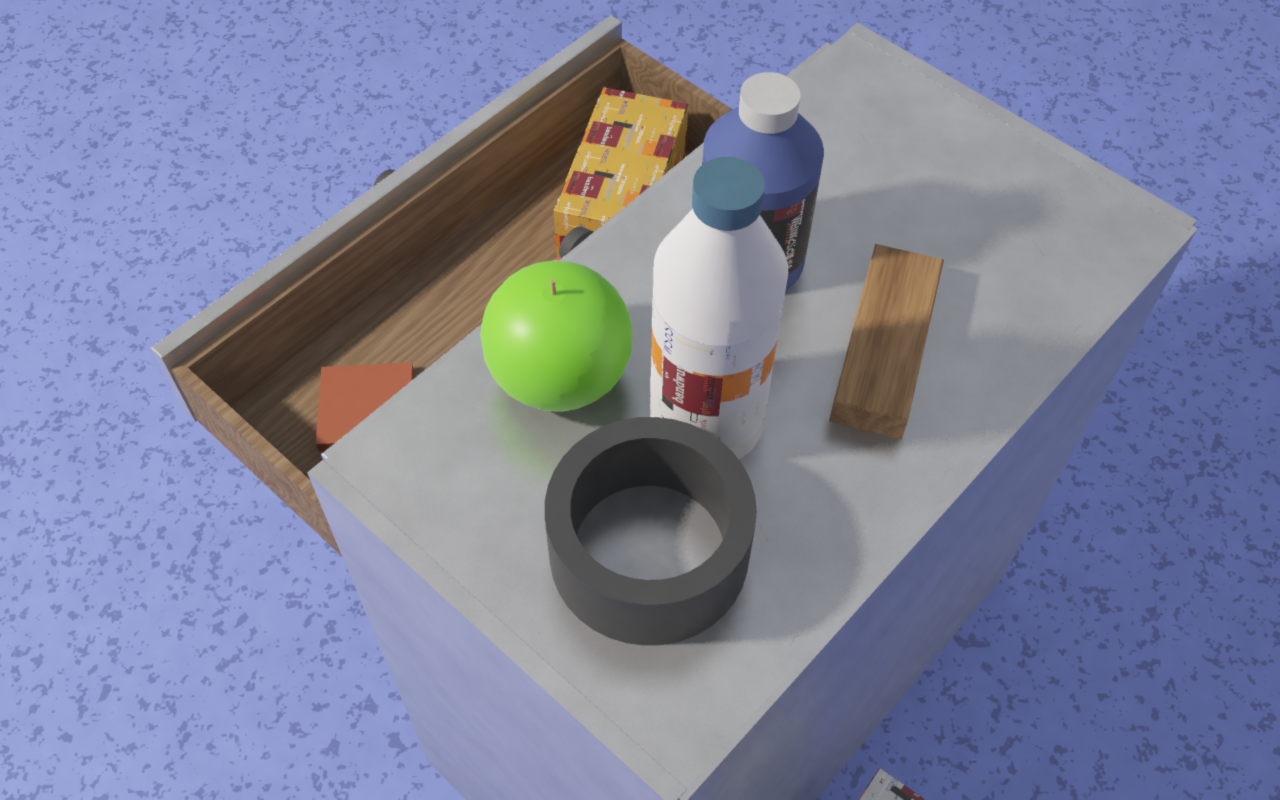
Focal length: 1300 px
Q1. Find the distance between the bottle @ x=718, y=308 and the camera. Reply in plain English.
A1. About 0.571 m.

Q2. Estimate how far from the lens the block @ x=887, y=342 is. Reply in plain English.
A2. 0.701 m or so.

Q3. What distance is the surface at x=862, y=730 from the camera at? Reply in plain English.
A3. 1.023 m.

Q4. the depth at the surface at x=639, y=352? Reply in plain English.
A4. It's 0.722 m away.

Q5. whats closer to the camera the surface at x=582, y=66 or the surface at x=589, y=417
Reply in plain English.
A5. Closer: the surface at x=589, y=417

Q6. Where along the depth axis is the surface at x=836, y=774, counting from the camera? Reply in plain English.
A6. I'd estimate 1.075 m.

Q7. Tell me the distance between the camera and the surface at x=89, y=119. Reply in plain English.
A7. Approximately 1.483 m.

